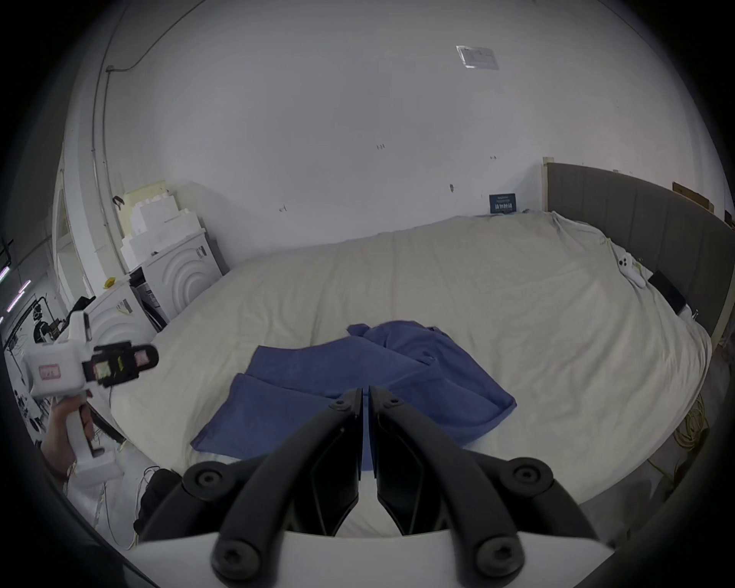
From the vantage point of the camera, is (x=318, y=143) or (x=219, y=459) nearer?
(x=219, y=459)

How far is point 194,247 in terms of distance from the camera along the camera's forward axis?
1097mm

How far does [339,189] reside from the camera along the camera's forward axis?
111.9cm

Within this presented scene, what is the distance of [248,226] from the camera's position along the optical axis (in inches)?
50.28

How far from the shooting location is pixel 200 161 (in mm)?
1027

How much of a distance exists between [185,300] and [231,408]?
105.6cm

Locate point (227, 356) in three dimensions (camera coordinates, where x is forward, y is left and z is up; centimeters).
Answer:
(49.3, 37.7, -16.7)

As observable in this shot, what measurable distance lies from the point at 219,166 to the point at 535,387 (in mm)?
1779

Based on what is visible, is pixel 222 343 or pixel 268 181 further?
pixel 268 181

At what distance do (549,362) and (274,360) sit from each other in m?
0.55

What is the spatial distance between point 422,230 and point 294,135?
2.906ft

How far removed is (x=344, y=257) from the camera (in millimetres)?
910

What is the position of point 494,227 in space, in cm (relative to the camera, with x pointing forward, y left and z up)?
(83.7, -56.6, 29.9)

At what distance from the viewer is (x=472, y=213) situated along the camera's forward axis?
110.7 centimetres

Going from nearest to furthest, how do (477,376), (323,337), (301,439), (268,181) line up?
(301,439), (477,376), (323,337), (268,181)

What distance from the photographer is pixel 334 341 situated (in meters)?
0.44

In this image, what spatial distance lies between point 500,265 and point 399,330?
1.315 feet

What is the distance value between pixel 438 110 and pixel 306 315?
118.4cm

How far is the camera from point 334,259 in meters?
0.92

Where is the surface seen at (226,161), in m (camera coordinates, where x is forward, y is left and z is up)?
(1.039, 0.915, 0.860)

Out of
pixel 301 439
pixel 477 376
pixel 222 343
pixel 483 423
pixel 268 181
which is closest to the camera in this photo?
pixel 301 439

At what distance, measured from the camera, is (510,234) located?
74.3 cm

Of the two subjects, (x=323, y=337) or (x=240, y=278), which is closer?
(x=323, y=337)
